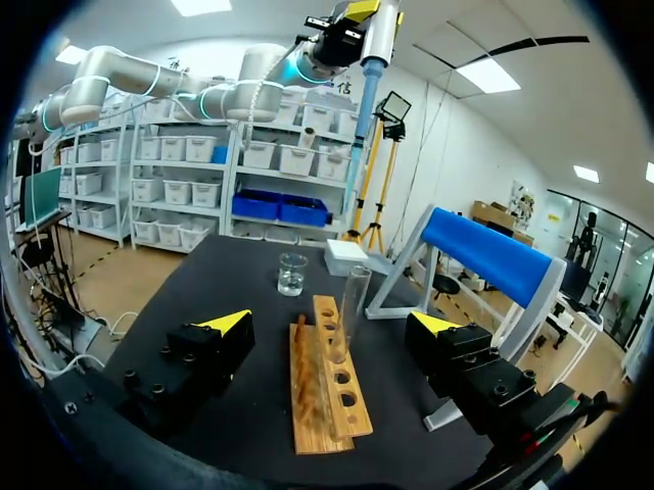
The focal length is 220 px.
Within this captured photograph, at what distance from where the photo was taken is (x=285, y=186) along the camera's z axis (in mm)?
2321

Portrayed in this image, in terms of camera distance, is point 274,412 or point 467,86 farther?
point 467,86

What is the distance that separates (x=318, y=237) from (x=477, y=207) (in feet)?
7.939

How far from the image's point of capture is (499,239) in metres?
0.234

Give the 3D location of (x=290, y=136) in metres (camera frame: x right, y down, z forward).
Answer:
(-0.421, -1.059, 2.018)

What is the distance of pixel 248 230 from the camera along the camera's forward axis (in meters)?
2.140

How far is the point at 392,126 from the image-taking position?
1854mm

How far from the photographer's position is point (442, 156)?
2529 mm

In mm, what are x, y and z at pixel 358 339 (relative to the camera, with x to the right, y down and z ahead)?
(51, 193, 382)

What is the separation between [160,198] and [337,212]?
2.058 m

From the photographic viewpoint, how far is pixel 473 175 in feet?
8.907

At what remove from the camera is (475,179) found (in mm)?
2743

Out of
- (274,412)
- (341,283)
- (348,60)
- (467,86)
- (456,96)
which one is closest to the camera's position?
(274,412)

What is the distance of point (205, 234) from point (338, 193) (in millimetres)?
1499

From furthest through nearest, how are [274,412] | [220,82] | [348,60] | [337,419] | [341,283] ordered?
1. [220,82]
2. [341,283]
3. [348,60]
4. [274,412]
5. [337,419]

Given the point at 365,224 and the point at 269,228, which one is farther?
the point at 365,224

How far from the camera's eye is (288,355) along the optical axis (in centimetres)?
31.1

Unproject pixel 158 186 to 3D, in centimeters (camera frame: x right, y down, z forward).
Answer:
(-179.3, -54.9, 166.0)

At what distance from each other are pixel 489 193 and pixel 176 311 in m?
4.039

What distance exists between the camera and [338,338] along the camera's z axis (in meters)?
0.220

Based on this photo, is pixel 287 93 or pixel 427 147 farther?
pixel 427 147

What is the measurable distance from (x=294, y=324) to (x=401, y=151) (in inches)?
99.74

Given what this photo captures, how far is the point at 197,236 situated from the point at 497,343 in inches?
113.67
